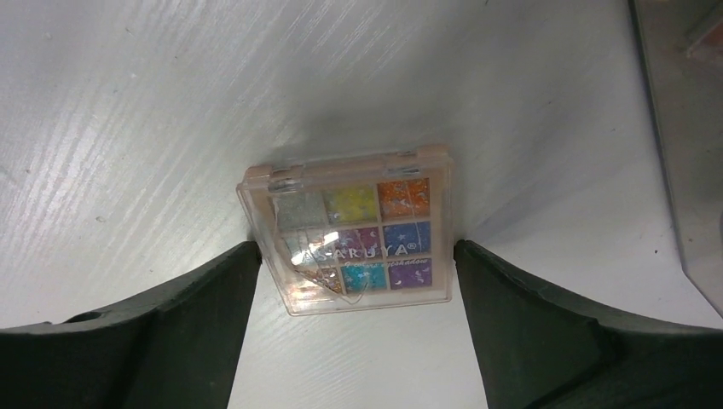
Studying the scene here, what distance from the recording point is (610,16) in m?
0.10

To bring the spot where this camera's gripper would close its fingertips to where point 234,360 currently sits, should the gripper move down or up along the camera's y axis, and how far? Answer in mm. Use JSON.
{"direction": "down", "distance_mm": 34}

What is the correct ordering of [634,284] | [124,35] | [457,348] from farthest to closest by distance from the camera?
[457,348], [634,284], [124,35]

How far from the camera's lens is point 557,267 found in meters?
0.16

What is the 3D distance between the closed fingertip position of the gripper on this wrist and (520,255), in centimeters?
7.0

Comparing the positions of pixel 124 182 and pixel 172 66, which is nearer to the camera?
pixel 172 66

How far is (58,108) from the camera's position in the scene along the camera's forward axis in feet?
0.37

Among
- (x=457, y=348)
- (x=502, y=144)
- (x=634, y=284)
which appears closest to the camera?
(x=502, y=144)

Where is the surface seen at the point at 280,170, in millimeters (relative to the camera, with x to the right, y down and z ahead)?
(-27, -12, 125)

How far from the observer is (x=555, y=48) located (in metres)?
0.10

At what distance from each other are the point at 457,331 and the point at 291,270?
0.311 feet

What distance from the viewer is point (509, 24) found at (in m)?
0.10

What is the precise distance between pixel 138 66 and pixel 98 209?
0.06m

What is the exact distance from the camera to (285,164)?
0.414 ft

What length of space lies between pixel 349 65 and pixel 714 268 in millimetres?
182

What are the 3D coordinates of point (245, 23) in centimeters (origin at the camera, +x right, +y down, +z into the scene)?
(-3.1, -4.9, 9.9)

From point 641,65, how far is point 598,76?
0.01 meters

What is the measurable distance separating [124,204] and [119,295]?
0.06 m

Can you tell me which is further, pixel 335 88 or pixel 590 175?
pixel 590 175

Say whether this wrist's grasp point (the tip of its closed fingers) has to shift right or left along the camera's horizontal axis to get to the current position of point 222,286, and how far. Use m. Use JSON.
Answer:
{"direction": "left", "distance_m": 0.039}

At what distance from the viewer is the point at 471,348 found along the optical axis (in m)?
0.20

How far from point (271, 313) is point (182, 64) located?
118 millimetres

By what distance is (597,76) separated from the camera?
109mm

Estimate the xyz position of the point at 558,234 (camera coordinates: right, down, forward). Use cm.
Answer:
(8.0, 1.2, 14.8)

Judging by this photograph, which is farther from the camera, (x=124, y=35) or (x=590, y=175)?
(x=590, y=175)

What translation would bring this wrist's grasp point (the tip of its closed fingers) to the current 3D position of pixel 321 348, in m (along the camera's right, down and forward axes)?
(-0.019, 0.060, 0.047)

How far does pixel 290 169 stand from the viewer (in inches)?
4.95
